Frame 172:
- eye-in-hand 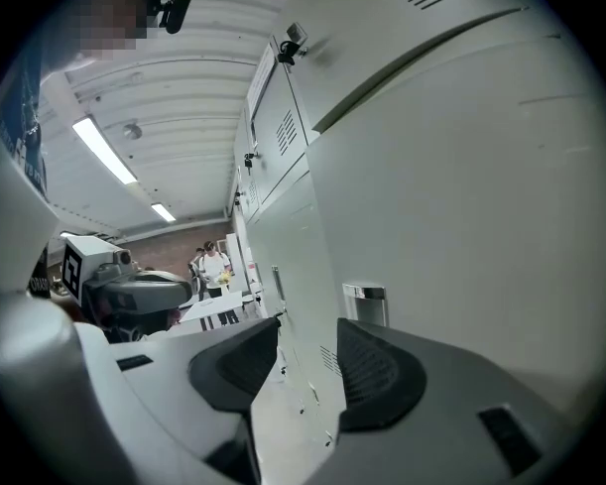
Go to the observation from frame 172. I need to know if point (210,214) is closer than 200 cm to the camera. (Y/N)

N

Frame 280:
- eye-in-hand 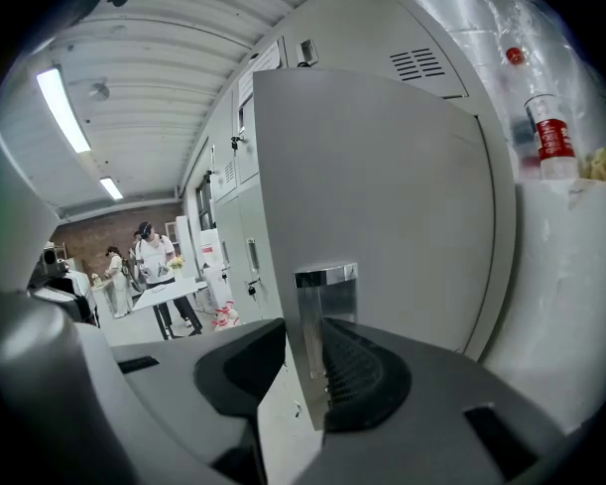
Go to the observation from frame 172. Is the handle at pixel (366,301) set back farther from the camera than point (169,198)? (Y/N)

N

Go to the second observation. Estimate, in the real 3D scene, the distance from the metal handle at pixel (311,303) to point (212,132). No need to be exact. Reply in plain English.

Straight-line distance, the metal handle at pixel (311,303) to point (212,132): 88 cm.

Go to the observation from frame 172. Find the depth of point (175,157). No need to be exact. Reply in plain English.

The scene depth at point (175,157) is 171 cm.

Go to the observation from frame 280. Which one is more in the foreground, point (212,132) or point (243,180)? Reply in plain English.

Comparing point (212,132) with point (243,180), the nearer to the camera is point (243,180).

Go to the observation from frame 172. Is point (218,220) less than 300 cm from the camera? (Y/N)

N

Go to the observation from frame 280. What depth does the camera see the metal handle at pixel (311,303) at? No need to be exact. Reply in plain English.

The camera is separated from the metal handle at pixel (311,303) by 10 cm.

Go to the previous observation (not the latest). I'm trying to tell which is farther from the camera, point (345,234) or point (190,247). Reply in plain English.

Between point (190,247) and point (345,234), the one that lies farther from the camera is point (190,247).

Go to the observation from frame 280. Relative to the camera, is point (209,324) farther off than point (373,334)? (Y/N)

Y

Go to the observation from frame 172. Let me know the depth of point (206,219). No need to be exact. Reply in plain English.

From where the picture was taken, point (206,219) is about 416 cm away.

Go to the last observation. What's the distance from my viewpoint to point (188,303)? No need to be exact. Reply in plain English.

Point (188,303) lies at roughly 166 cm from the camera.

